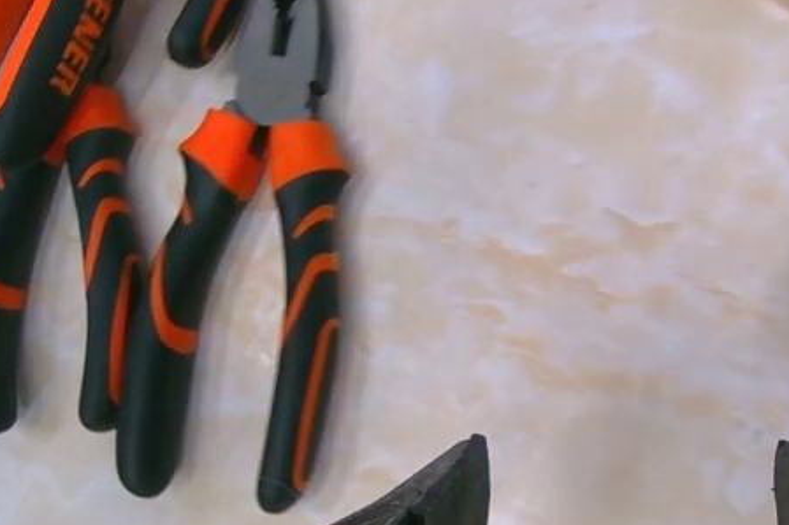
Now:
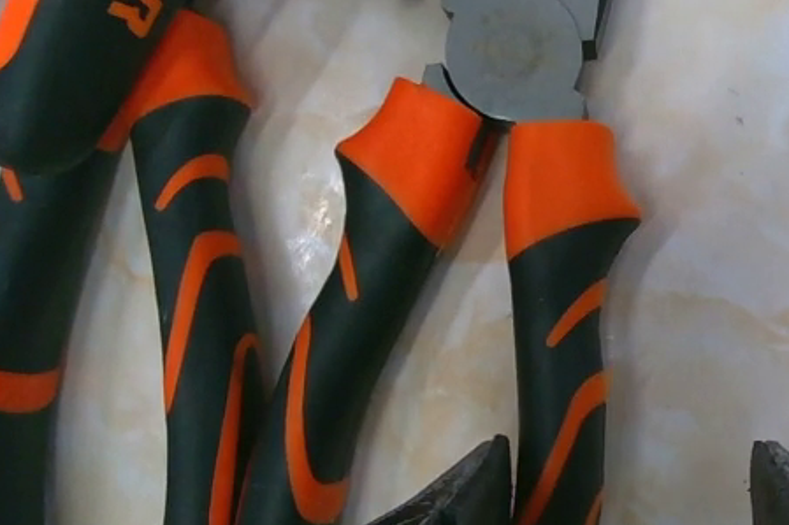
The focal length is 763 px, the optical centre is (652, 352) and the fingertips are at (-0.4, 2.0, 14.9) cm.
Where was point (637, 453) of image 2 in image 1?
[367, 309]
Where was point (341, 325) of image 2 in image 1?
[184, 239]
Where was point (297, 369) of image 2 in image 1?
[159, 263]
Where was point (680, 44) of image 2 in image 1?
[376, 83]
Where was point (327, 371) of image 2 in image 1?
[177, 265]
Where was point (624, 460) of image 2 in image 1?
[359, 313]
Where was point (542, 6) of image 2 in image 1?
[285, 66]
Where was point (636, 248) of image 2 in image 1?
[359, 193]
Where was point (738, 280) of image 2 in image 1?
[417, 206]
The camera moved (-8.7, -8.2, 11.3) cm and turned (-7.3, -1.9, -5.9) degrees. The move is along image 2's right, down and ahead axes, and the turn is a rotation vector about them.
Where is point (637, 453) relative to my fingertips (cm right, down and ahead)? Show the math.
Same point in image 1: (367, 309)
Lens distortion: small
Without the rotation = (367, 309) rotated by (7.3, 1.9, 5.9) degrees = (402, 183)
Parallax in y = 183 - 453 = -270 px
Pixels from centre = 183 - 352 = -169 px
Depth = (focal length * move down - pixels from centre * move ahead) / parallax = (763 * (-8.2) - (-169) * 11.3) / (-270) = (-6256.6 - (-1909.7)) / (-270) = -4346.9 / (-270) = 16.1 cm
Right of the camera = (x - centre x) * depth / focal length = (637 - 652) * 16.1 / 763 = -0.3 cm
Down from the camera = (y - centre y) * depth / focal length = (453 - 352) * 16.1 / 763 = 2.1 cm
From the fingertips = (right, down, depth) - fingertips = (-0.3, 2.1, 16.1) - (-0.4, 2.0, 14.9) = (0.1, 0.1, 1.2) cm
Between the fingers? maybe
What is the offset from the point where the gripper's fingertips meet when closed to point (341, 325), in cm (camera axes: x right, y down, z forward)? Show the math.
Same point in image 1: (184, 239)
Lens distortion: small
Without the rotation = (184, 239) rotated by (7.3, 1.9, 5.9) degrees = (223, 93)
Parallax in y = 93 - 325 = -232 px
Pixels from centre = 93 - 352 = -259 px
Depth = (focal length * move down - pixels from centre * move ahead) / parallax = (763 * (-8.2) - (-259) * 11.3) / (-232) = (-6256.6 - (-2926.7)) / (-232) = -3329.9 / (-232) = 14.4 cm
Right of the camera = (x - centre x) * depth / focal length = (341 - 652) * 14.4 / 763 = -5.9 cm
Down from the camera = (y - centre y) * depth / focal length = (325 - 352) * 14.4 / 763 = -0.5 cm
From the fingertips = (right, down, depth) - fingertips = (-5.9, -0.5, 14.4) - (-0.4, 2.0, 14.9) = (-5.5, -2.5, -0.5) cm
Between the fingers? no
